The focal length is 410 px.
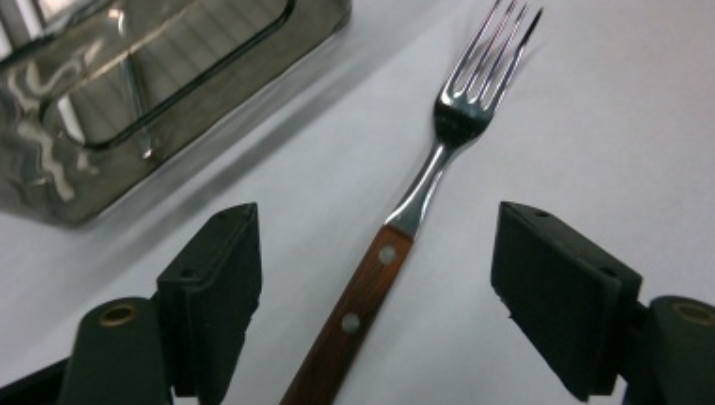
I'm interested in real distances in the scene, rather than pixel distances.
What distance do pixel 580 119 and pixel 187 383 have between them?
0.571 feet

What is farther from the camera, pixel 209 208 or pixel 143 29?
pixel 209 208

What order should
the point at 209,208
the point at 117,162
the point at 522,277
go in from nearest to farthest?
the point at 522,277 < the point at 117,162 < the point at 209,208

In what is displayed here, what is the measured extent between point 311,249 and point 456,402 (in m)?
0.07

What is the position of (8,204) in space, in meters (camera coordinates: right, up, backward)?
(-0.104, -0.001, -0.117)

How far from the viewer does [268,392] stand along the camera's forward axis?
14.1 cm

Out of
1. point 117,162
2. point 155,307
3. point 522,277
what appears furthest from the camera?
point 117,162

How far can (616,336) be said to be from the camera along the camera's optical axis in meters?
0.07

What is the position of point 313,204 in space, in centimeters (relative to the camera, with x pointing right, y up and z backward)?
(-1.7, -0.1, -15.9)

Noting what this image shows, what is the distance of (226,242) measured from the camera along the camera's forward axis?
80 millimetres

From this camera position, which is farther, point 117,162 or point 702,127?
point 702,127

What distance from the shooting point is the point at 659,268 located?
0.519ft

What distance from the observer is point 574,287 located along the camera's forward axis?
0.240 feet

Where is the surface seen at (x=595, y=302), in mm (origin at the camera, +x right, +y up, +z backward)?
(39, -17, -68)

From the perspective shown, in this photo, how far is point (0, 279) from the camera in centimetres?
14.6

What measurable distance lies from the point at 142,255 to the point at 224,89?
0.07 metres

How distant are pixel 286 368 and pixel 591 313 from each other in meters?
0.11

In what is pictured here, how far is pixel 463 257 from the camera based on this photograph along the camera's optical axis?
0.16 meters

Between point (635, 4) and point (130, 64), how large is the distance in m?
0.23

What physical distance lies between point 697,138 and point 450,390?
0.15 meters

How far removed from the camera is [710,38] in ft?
0.61

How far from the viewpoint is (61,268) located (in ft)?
0.49
